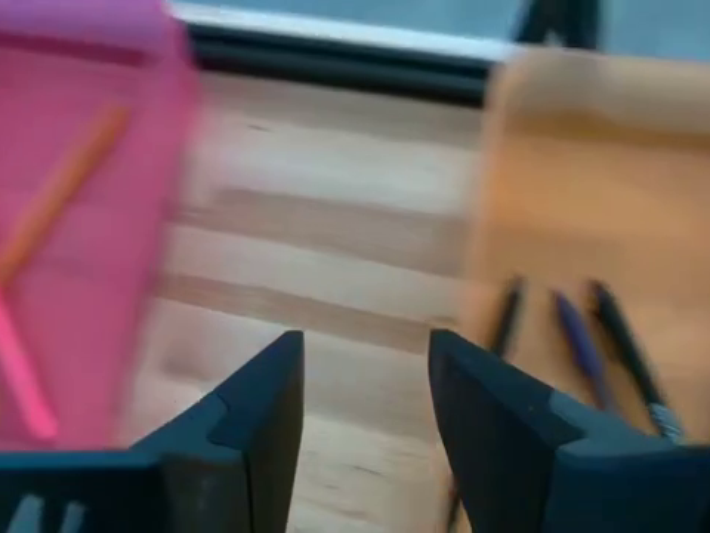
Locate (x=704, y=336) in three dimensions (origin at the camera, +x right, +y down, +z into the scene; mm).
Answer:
(176, 36, 252)

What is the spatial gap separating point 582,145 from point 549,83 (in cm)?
5.3

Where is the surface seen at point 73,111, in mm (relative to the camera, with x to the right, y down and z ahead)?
(-177, -97, 289)

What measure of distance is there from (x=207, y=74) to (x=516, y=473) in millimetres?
286

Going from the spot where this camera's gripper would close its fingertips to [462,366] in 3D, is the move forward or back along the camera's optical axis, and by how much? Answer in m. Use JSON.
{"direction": "back", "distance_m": 0.022}

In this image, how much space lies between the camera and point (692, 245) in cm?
25.8

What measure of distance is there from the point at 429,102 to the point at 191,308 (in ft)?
0.590

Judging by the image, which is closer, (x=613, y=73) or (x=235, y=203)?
(x=613, y=73)

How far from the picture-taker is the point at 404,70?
26.9 cm

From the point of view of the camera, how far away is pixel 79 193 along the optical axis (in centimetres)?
28.1

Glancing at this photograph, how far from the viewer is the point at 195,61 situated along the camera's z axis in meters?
0.281

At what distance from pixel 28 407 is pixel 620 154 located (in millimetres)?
358

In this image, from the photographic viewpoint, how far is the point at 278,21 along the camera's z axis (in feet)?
0.902

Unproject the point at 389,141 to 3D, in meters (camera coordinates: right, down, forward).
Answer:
(0.019, -0.071, 0.277)

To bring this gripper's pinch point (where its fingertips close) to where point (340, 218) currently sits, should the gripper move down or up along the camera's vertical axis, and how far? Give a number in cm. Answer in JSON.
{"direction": "up", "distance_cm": 4.6}

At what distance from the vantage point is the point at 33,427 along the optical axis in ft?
0.854

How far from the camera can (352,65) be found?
0.271m

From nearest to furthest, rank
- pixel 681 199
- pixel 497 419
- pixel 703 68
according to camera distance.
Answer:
pixel 497 419 → pixel 703 68 → pixel 681 199

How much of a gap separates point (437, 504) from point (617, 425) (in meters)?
0.205

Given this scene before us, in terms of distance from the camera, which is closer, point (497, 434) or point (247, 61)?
point (497, 434)

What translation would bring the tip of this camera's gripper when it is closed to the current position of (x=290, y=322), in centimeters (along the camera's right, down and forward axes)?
(-4.0, 1.2, 15.5)

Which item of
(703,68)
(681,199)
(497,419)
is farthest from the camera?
(681,199)

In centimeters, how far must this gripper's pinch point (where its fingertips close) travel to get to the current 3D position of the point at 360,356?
15.3

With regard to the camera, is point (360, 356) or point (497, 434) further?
point (360, 356)

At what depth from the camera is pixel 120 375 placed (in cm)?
26.4

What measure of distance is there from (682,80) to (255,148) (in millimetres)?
215

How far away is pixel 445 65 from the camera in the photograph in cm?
26.4
